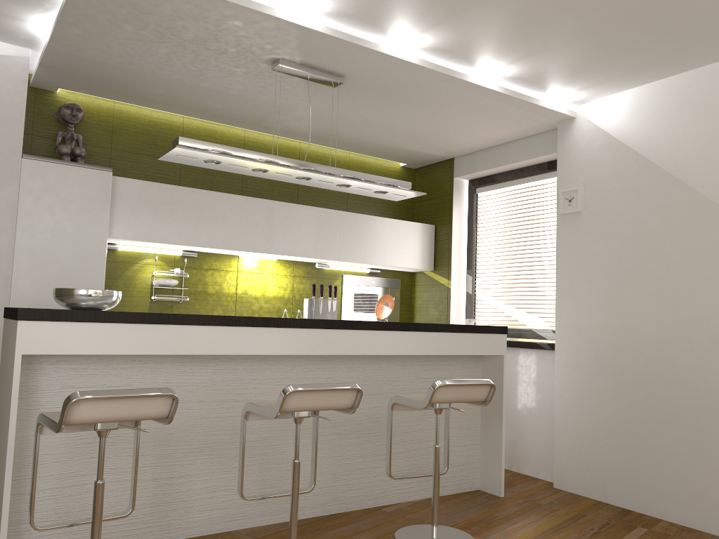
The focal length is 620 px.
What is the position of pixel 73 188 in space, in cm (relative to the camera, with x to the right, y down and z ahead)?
(-184, -52, 400)

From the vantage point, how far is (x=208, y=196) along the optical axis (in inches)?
183

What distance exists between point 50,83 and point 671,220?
13.7ft

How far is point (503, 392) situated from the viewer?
420 centimetres

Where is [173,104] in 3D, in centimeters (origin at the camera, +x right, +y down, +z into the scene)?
(-137, -121, 457)

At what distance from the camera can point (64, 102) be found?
4433 mm

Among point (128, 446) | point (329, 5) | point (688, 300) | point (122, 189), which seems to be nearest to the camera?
point (128, 446)

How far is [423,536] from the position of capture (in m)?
3.28

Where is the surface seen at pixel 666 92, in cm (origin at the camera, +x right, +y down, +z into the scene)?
(196, -112, 396)

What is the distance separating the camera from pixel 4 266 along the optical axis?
376cm

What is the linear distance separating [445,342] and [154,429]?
1.80 meters

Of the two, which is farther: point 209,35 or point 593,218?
point 593,218

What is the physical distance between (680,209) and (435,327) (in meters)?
1.67

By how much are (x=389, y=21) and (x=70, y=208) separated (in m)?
2.31

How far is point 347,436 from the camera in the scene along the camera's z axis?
12.2 ft

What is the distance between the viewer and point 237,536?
3.21 metres

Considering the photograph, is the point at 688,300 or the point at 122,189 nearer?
the point at 688,300

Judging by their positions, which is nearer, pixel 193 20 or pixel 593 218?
pixel 193 20

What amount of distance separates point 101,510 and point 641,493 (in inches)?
125

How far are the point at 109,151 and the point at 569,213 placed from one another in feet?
11.2

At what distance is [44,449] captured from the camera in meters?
2.82

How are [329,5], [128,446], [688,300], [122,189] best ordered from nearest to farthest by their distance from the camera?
[128,446] → [329,5] → [688,300] → [122,189]

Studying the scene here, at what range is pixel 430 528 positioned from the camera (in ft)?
11.2
